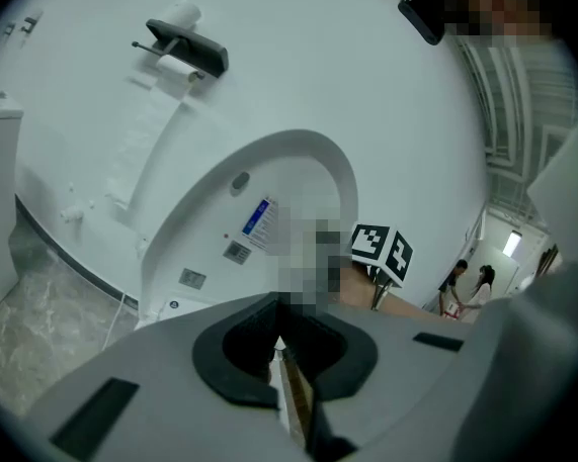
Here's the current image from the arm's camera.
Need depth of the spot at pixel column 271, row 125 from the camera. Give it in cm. about 37.0 centimeters
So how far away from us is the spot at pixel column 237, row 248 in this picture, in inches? about 11.7 inches
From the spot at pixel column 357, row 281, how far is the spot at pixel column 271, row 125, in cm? about 42.7 centimeters
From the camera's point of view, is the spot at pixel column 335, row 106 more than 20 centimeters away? yes
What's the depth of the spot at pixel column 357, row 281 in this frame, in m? about 0.208 meters
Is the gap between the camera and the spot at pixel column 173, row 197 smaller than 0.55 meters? yes
